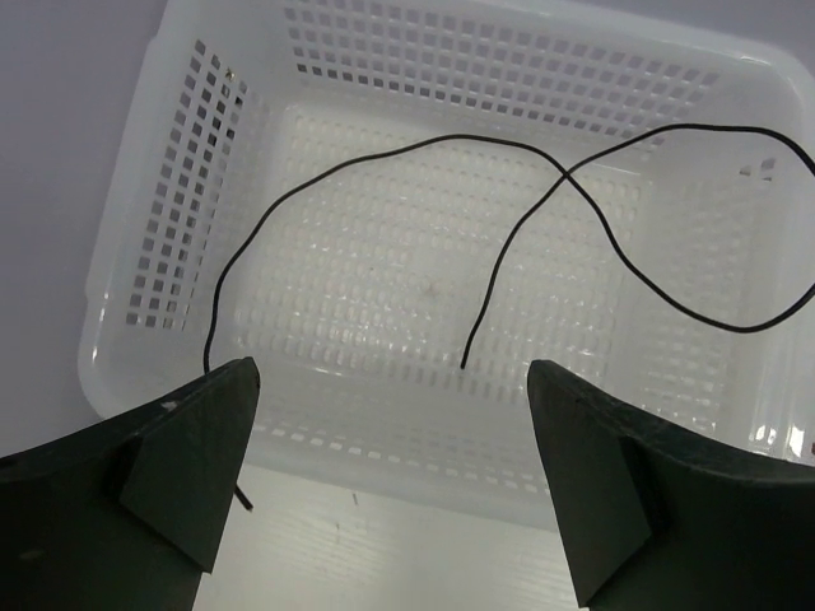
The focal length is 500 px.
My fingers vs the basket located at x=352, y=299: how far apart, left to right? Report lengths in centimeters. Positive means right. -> -3.5
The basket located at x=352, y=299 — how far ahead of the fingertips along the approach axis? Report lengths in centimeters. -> 14.5
